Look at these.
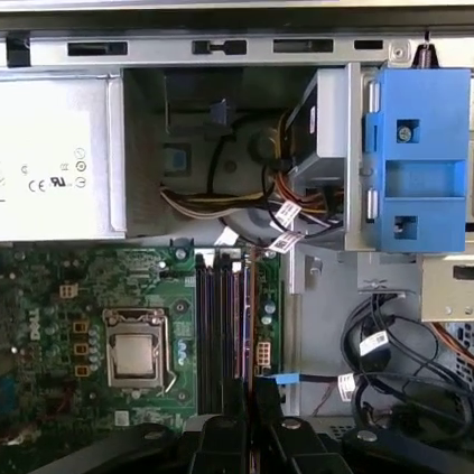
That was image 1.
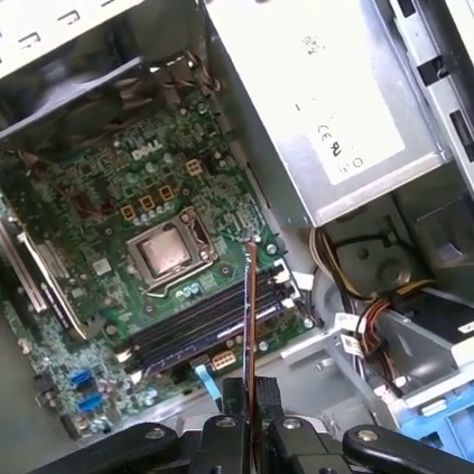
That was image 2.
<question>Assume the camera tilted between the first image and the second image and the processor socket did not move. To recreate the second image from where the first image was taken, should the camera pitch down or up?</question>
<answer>down</answer>
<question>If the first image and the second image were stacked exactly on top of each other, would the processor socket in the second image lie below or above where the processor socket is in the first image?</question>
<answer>above</answer>
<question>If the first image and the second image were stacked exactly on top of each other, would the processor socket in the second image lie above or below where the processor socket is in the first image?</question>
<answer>above</answer>
